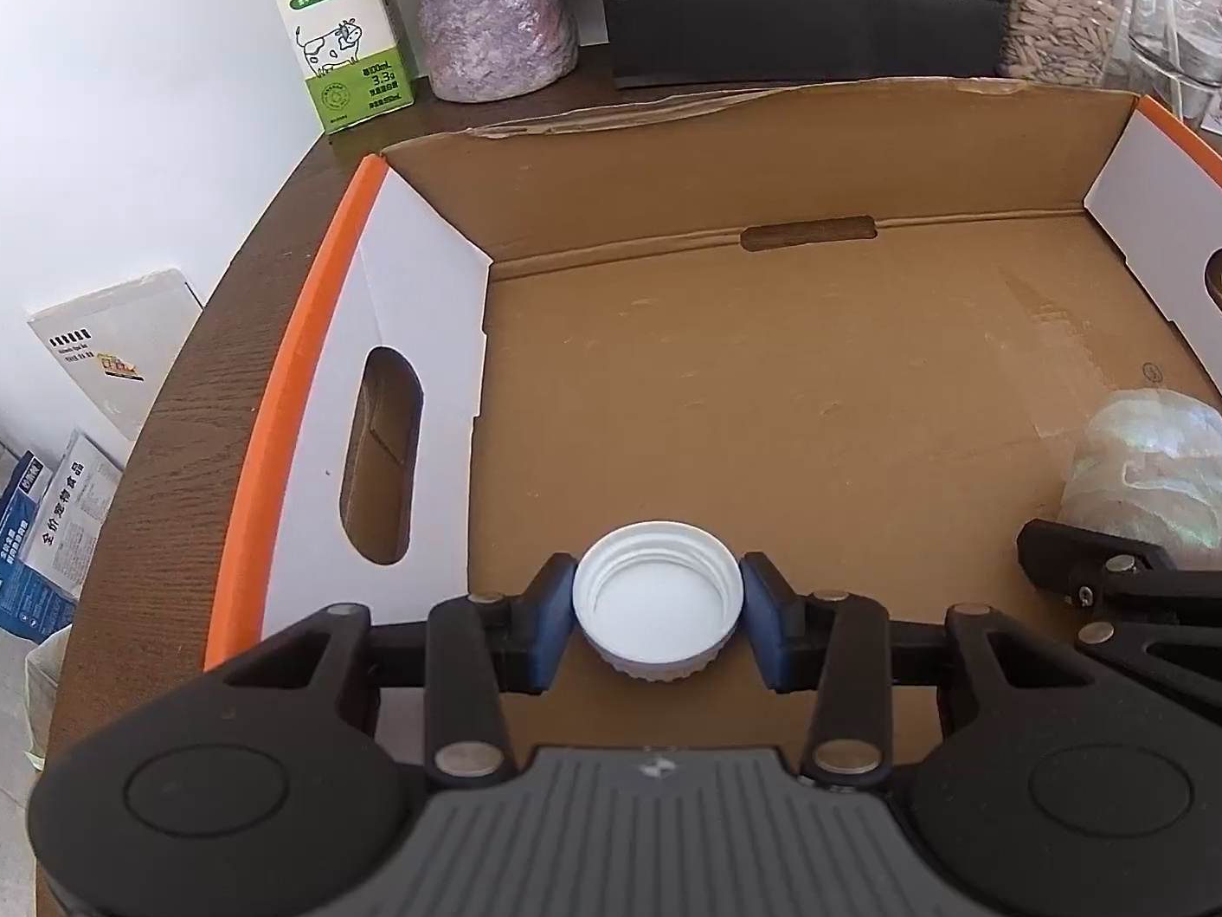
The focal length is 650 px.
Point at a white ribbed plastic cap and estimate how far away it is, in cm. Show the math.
Location: (657, 606)
Opposite edges: (638, 678), (675, 522)
Span in pixels = sqrt((675 - 638)**2 + (678 - 522)**2) = 160 px
Physical span ~ 3.7 cm
Distance from the camera = focal length * physical span / span in pixels = 650 * 3.7 / 160 = 15.0 cm
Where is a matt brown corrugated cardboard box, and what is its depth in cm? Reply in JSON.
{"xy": [795, 385], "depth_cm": 21.4}
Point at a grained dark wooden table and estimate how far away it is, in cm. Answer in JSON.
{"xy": [232, 316], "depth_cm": 28.1}
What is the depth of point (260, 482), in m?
0.122
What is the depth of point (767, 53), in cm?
35.6
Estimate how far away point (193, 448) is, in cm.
22.8
